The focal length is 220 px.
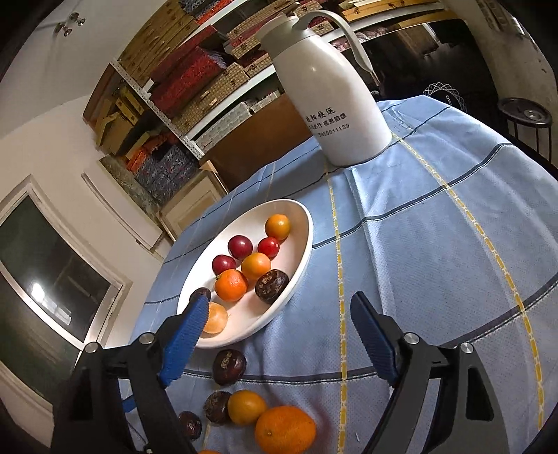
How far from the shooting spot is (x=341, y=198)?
31.0cm

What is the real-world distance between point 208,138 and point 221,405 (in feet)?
4.378

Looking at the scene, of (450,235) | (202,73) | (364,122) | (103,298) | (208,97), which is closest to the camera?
(450,235)

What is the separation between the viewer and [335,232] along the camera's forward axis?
0.271 metres

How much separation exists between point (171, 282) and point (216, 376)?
39.0cm

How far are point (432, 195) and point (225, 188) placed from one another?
118.3 centimetres

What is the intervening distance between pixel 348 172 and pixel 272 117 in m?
0.890

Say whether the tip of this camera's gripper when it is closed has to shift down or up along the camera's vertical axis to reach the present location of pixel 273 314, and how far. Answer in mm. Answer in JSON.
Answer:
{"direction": "down", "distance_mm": 39}

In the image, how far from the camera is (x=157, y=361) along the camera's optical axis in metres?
0.060

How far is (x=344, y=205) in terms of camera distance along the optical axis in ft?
0.960

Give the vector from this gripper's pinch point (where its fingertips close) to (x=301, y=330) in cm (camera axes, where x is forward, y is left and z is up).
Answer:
(7.5, -2.0, -5.7)

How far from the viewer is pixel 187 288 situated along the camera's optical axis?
35.3 centimetres

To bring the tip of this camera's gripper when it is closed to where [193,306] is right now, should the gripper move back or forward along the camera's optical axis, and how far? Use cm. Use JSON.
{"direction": "back", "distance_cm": 3.4}

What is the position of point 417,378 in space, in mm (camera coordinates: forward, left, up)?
(48, -44, -45)

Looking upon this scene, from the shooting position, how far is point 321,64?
0.249 meters

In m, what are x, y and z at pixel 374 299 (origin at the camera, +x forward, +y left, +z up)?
(0.177, -0.085, -0.055)

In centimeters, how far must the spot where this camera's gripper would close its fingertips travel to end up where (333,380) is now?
9.4

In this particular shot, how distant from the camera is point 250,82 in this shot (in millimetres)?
914

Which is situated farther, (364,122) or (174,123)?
(174,123)

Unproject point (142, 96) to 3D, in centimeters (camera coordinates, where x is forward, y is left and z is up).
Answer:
(93.0, 88.3, 90.1)

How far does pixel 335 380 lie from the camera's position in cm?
14.6

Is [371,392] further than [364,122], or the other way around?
[364,122]

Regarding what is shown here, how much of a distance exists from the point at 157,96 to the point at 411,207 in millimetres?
1319

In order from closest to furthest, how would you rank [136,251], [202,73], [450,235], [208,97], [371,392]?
1. [371,392]
2. [450,235]
3. [202,73]
4. [208,97]
5. [136,251]

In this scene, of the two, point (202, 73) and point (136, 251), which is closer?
point (202, 73)

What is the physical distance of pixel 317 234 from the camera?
290 mm

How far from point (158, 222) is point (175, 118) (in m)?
0.834
